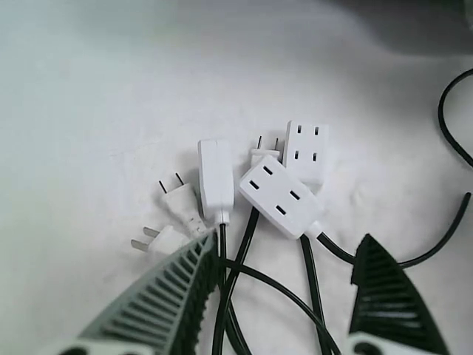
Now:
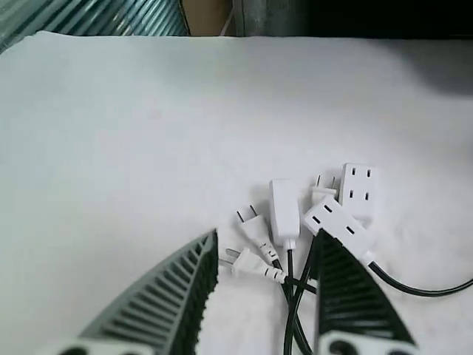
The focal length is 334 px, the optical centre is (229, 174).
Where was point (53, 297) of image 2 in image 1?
out of view
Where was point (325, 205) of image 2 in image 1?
[264, 167]
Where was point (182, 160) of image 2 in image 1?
[92, 123]
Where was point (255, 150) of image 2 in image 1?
[184, 109]
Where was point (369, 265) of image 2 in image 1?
[317, 238]
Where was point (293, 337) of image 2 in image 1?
[225, 332]
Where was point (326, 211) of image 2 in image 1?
[266, 173]
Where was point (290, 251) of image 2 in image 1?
[222, 225]
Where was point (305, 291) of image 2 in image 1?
[241, 274]
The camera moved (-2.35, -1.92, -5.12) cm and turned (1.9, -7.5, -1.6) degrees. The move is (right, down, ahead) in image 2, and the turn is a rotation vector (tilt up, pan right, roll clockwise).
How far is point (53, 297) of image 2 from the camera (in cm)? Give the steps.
Match in image 1: out of view, so can't triangulate
Depth ~ 25.8 cm
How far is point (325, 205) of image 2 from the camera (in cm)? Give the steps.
Match in image 1: (264, 167)
Lens distortion: small
Corrected for the turn = (264, 167) rotated by (-1.9, 7.5, 1.6) degrees = (309, 180)
Shift in y = 180 - 205 = -25 px
Pixels from centre = 180 - 174 = 6 px
Depth = (focal length * move down - pixels from centre * move ahead) / shift = (334 * (-1.92) - 6 * (-5.12)) / (-25) = (-641.28 - (-30.72)) / (-25) = -610.56 / (-25) = 24.4 cm
